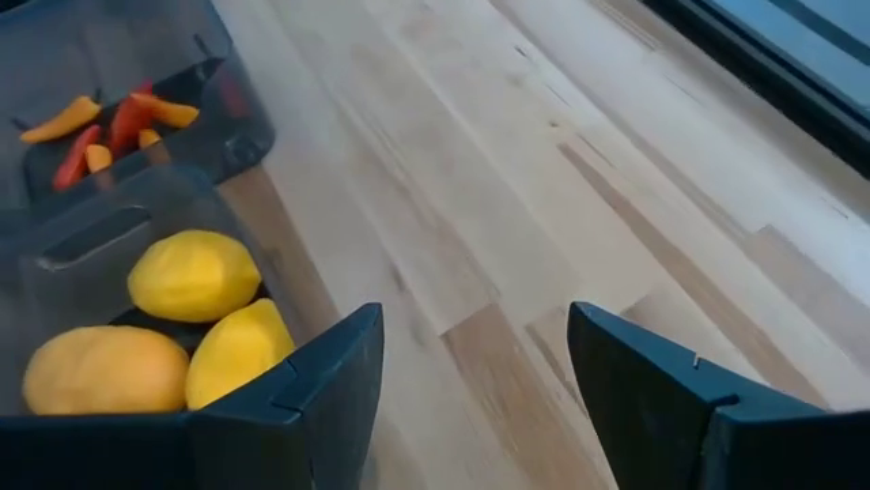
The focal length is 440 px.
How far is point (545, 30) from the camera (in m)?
0.348
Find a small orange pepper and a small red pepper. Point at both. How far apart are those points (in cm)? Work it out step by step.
Small orange pepper: pixel (98, 154), depth ≈ 31.4 cm
Small red pepper: pixel (71, 170), depth ≈ 31.1 cm
Gap in the image plane ≈ 2.1 cm
Depth gap = 31.4 − 31.1 = 0.3 cm
Total distance = √(gap in the image plane² + depth gap²) = √(2.1² + 0.3²) = 2.1 cm
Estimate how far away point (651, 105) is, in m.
0.308
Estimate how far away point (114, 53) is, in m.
0.361
